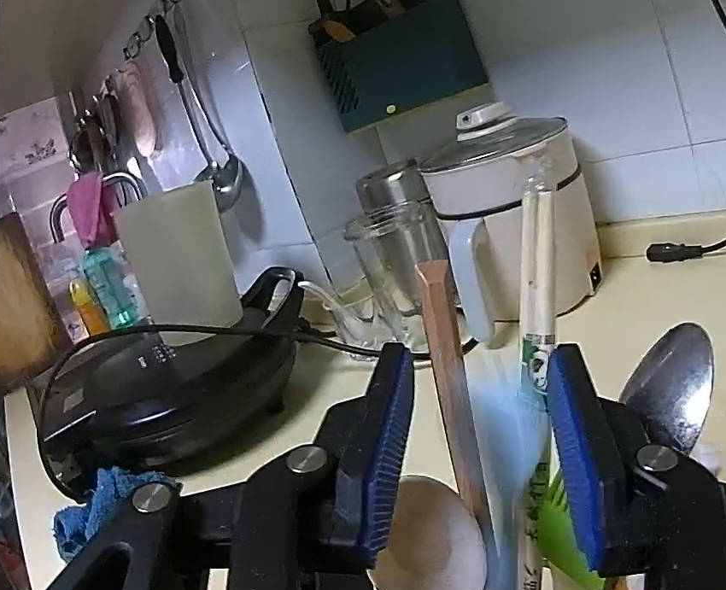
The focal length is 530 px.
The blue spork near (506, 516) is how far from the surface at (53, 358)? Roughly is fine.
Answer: 1429 mm
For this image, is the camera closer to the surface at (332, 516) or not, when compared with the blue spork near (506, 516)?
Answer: yes
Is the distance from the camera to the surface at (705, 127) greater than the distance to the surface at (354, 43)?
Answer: no
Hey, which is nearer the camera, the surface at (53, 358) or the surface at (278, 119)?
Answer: the surface at (278, 119)
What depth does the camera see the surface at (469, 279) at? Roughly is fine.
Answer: 490 mm
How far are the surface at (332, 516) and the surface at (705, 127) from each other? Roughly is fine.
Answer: 549 mm
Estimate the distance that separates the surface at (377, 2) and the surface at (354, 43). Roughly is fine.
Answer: 65 mm
